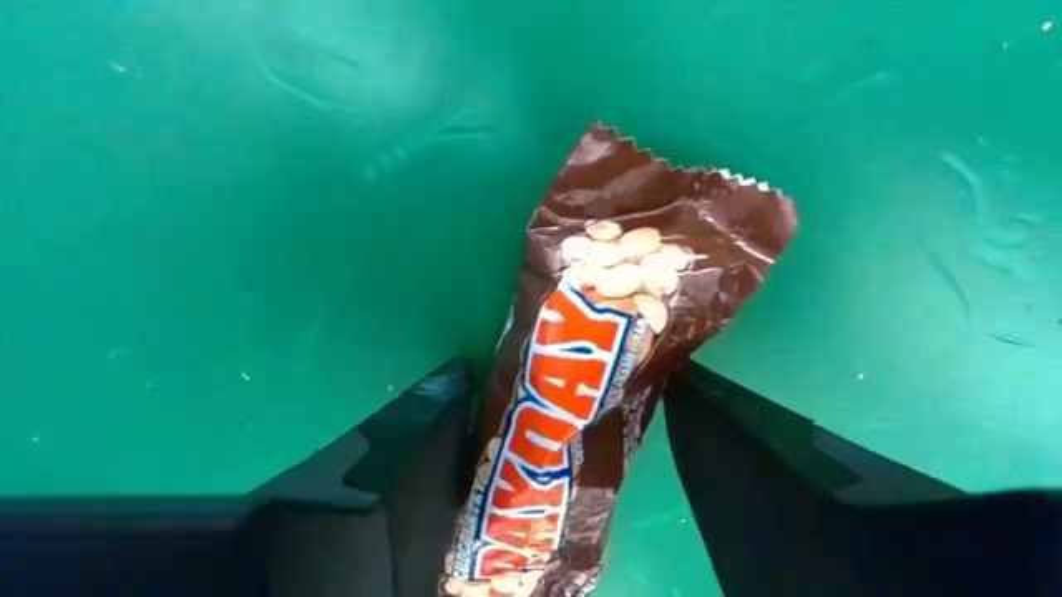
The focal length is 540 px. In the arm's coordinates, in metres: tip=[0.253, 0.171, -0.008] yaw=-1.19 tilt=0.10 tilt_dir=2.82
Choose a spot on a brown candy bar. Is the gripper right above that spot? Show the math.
Brown candy bar: pixel (606, 359)
Going straight down, the gripper lands at: (581, 388)
Offset right in the image ~ 0.002 m
Offset up in the image ~ 0.022 m
Image right, in the arm's axes = (cos(yaw), sin(yaw)) = (cos(-1.19), sin(-1.19)) = (0.372, -0.928)
Image up, in the arm's axes = (-sin(yaw), cos(yaw)) = (0.928, 0.372)
Move = offset right * image right + offset up * image up = 0.002 * (0.372, -0.928) + 0.022 * (0.928, 0.372) = (0.021, 0.006) m
Goal = tip + move = (0.253, 0.171) + (0.021, 0.006) = (0.274, 0.177) m
Length of the move = sqrt(0.021**2 + 0.006**2) = 0.022 m
Lined up (within 0.02 m)? 0.022 >= 0.02, so no
